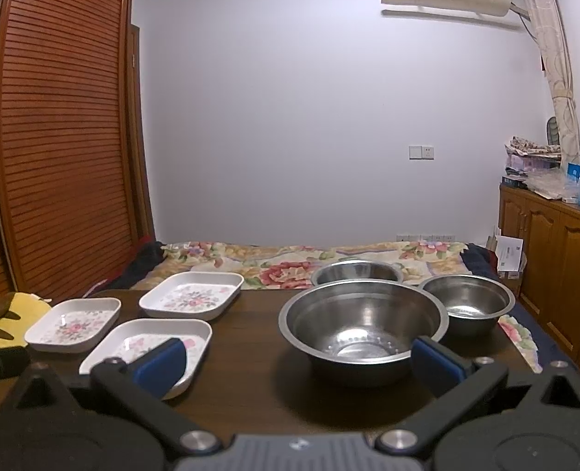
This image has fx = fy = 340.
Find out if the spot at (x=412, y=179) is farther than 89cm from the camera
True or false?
True.
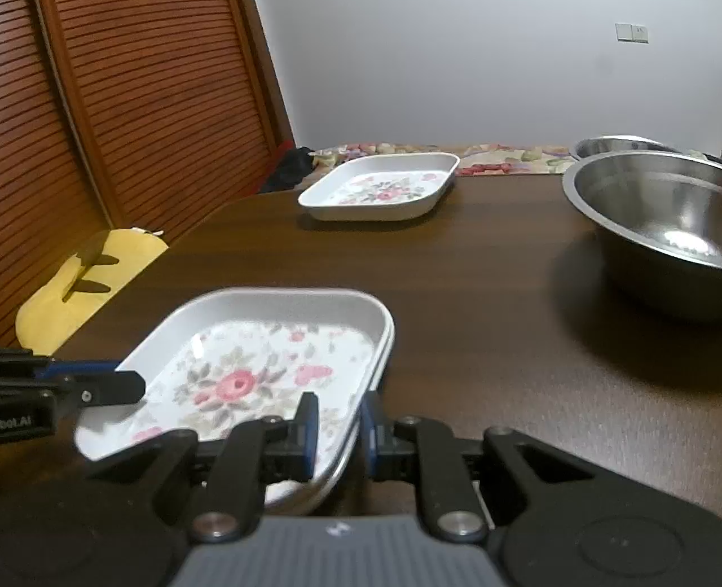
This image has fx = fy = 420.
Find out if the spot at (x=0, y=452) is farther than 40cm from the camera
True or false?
False.
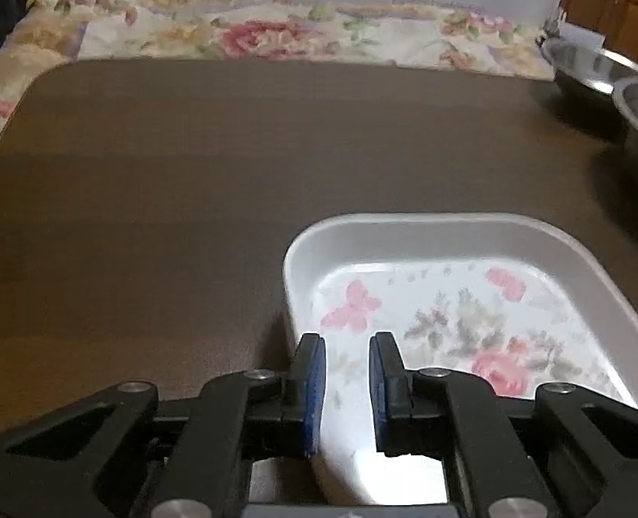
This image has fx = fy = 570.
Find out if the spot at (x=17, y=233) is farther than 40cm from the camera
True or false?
False.
